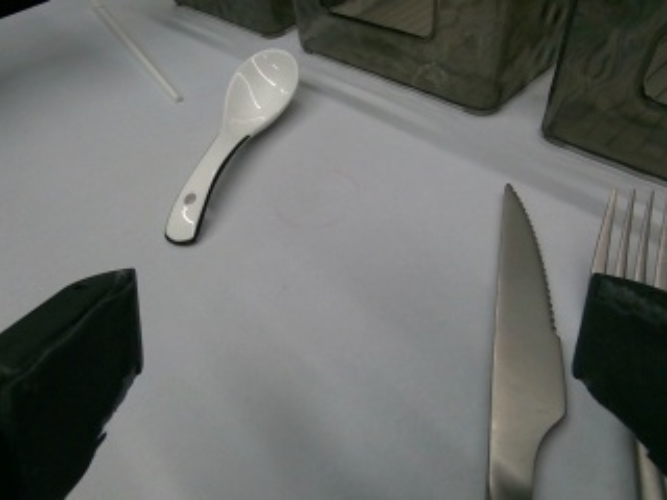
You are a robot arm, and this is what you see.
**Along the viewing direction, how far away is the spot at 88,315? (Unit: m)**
0.07 m

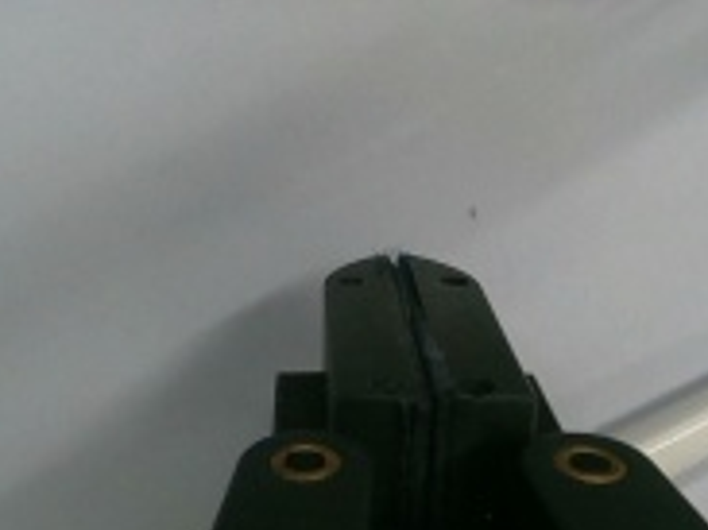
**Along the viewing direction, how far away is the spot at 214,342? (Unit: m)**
0.12 m

